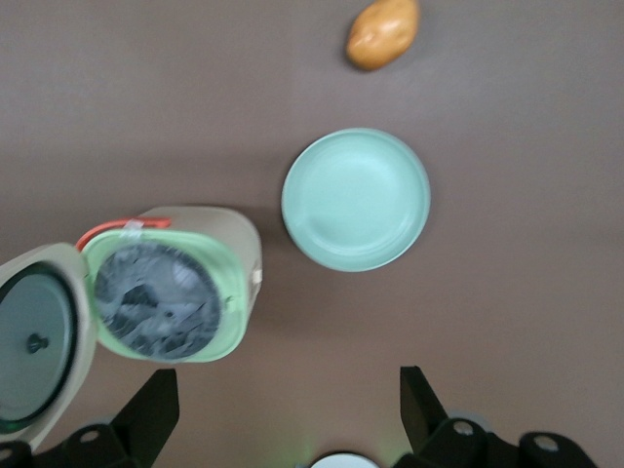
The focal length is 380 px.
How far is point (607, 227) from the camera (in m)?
0.53
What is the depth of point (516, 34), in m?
0.46
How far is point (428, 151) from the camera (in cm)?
51.2
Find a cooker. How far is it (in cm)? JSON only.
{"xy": [210, 235], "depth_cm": 40.7}
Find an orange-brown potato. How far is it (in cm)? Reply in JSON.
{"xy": [384, 32], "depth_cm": 42.9}
